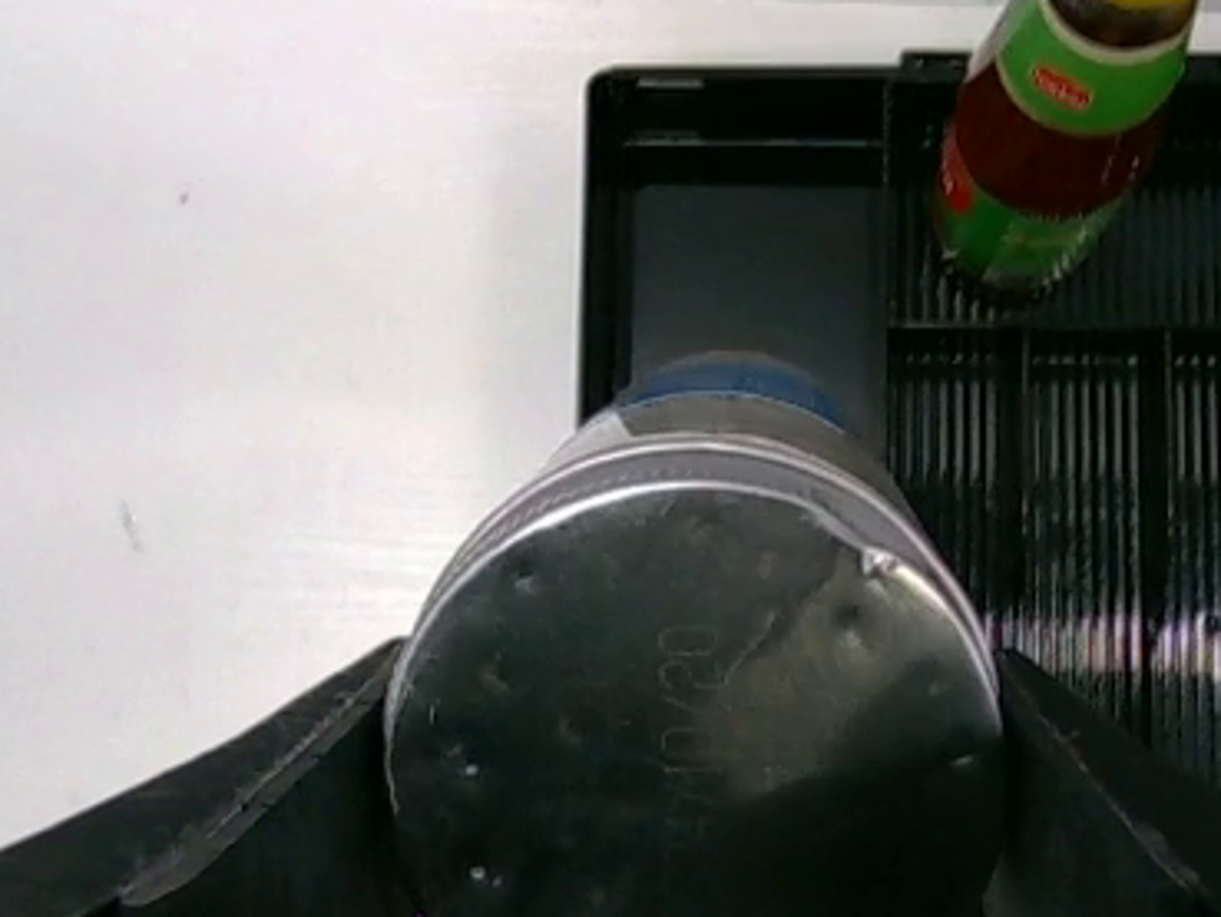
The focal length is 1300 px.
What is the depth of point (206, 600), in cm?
42.4
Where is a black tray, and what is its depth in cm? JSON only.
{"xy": [1192, 481], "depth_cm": 40.5}
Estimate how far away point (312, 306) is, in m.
0.433
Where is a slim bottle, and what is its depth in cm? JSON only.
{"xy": [1053, 134], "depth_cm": 29.8}
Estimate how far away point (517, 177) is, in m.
0.434
